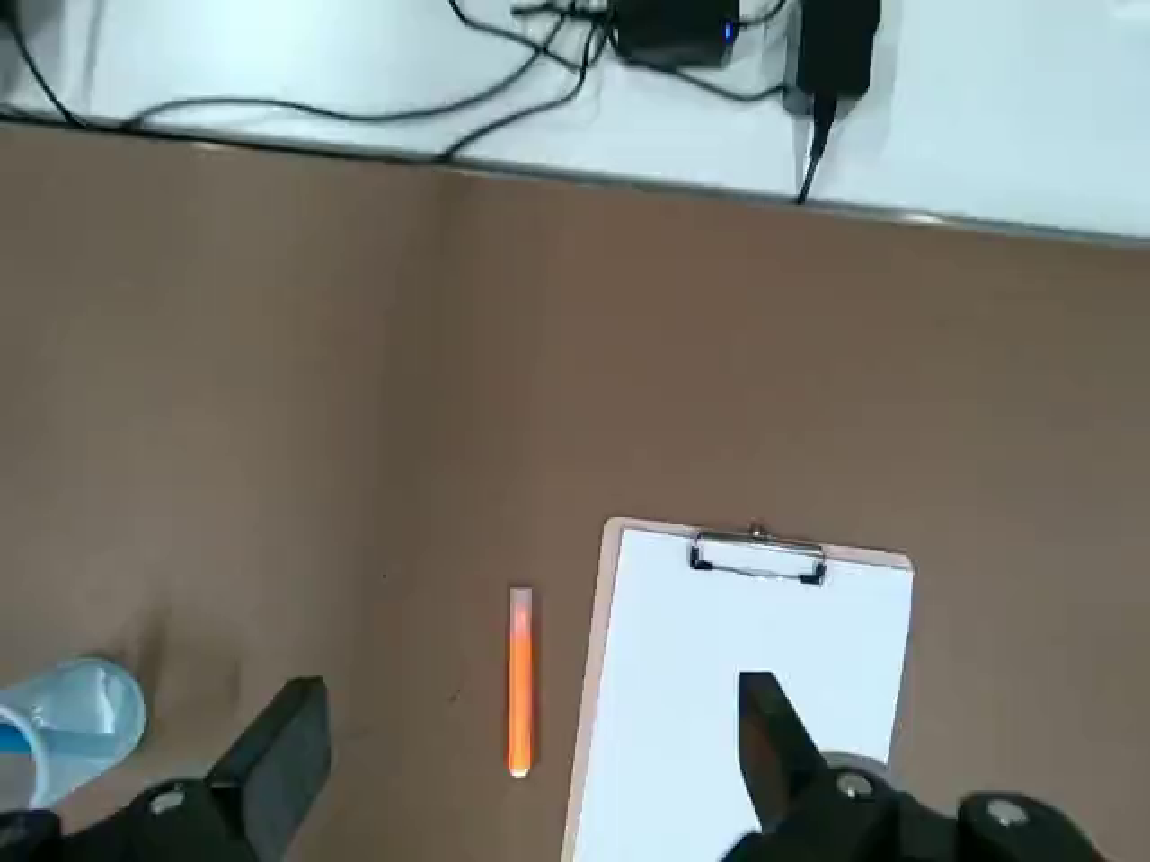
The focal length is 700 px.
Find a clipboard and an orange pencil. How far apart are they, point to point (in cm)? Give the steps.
Clipboard: at (685, 593), depth ≈ 50.1 cm
Orange pencil: at (521, 683), depth ≈ 49.8 cm
Gap across the image ≈ 13.4 cm
Depth gap = 50.1 − 49.8 = 0.3 cm
Straight-line distance = √(gap across the image² + depth gap²) = √(13.4² + 0.3²) = 13.4 cm
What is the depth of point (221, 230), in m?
0.518
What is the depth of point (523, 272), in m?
0.513
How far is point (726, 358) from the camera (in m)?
0.508
